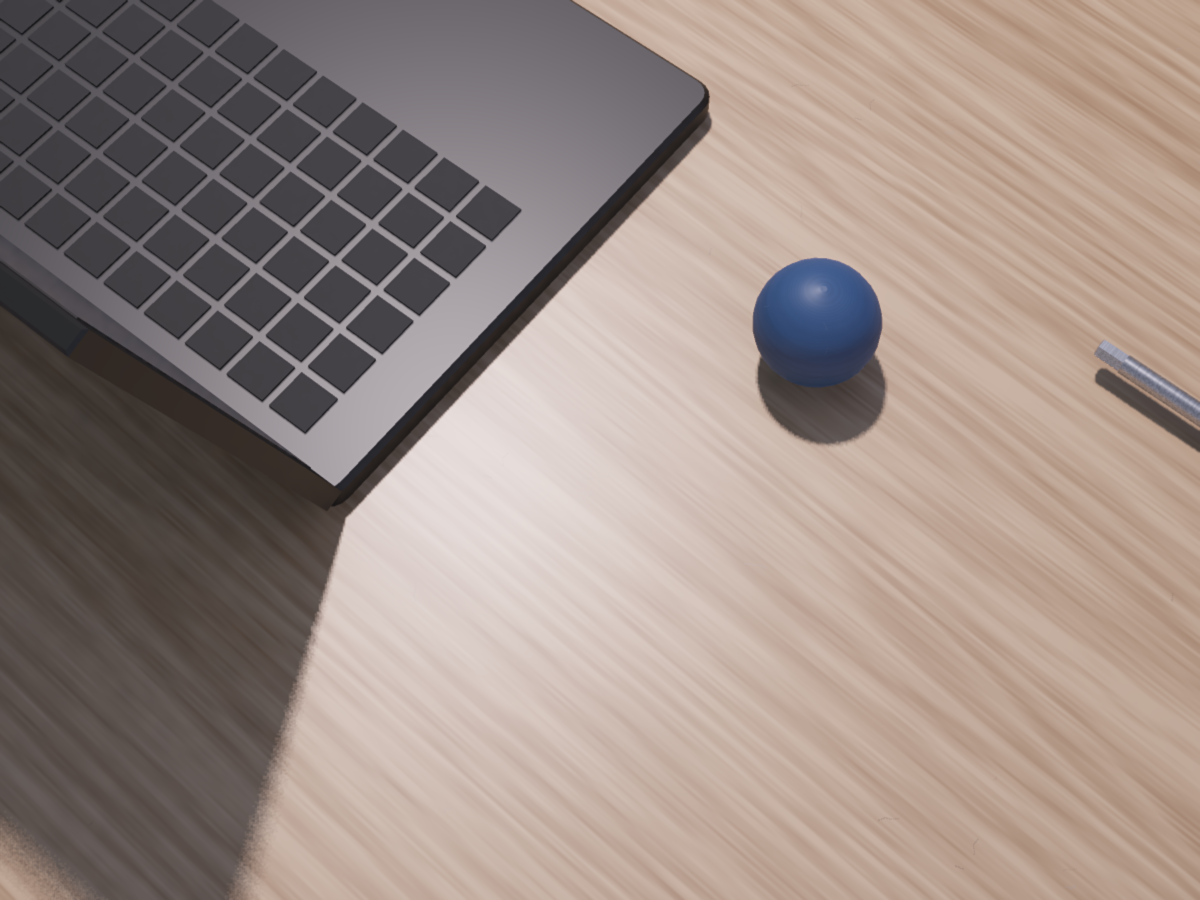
Query: In the actual world, the ball at <817, 322> is how far from point <429, 314>?
Result: 5.2 in.
Query: Camera-to-ball at <817, 322> range?
Result: 25.1 in.
Query: Measure point <373, 892> to point <568, 842>, straight line.
Result: 2.4 in.
Query: Guess how far point <373, 892> is from the lens.
Result: 23.4 in.
Query: From where this photo was taken, how far away is point <503, 641>?
Result: 24.8 in.
Query: Point <568, 842> is how far from the camera?
Result: 23.6 in.
Query: How far does the camera sit from point <488, 773>?
Result: 24.0 in.
Query: how far point <258, 125> from point <503, 641>
Result: 8.3 in.
